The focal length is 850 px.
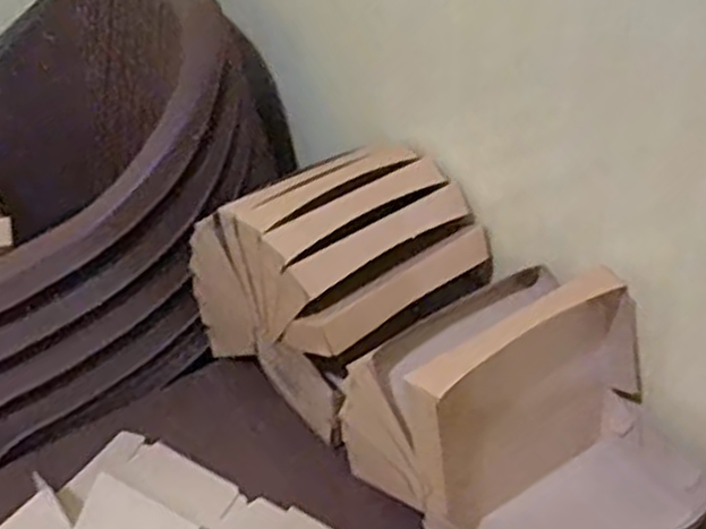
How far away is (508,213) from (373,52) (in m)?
0.20

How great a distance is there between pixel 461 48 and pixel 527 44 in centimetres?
6.9

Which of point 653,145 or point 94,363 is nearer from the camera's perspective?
point 653,145

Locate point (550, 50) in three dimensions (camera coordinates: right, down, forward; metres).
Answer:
(0.137, -0.149, 0.601)

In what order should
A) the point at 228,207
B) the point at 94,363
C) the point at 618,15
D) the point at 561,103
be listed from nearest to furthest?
the point at 618,15
the point at 561,103
the point at 228,207
the point at 94,363

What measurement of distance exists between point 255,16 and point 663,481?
0.62 meters

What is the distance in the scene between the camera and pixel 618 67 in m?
0.57

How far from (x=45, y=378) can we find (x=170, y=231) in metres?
0.18

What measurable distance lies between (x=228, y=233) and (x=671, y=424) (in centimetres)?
38.0

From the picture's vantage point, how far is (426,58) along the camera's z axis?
71.0 centimetres

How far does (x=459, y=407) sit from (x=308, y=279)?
152mm

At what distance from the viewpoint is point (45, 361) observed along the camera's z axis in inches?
31.64

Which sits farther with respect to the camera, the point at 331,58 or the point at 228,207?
the point at 331,58

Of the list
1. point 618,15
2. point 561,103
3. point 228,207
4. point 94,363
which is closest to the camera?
point 618,15

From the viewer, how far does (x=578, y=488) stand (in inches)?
25.46

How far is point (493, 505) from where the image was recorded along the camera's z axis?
643 mm

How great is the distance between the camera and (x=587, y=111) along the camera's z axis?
60.1 centimetres

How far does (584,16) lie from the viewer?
0.57 metres

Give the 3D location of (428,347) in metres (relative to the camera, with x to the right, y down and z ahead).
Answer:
(0.058, 0.063, 0.651)

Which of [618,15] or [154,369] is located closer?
[618,15]

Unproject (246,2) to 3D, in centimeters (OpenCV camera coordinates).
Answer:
(-11.7, -28.7, 94.0)

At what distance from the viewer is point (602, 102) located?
0.59 meters

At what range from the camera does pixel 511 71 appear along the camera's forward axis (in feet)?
2.09
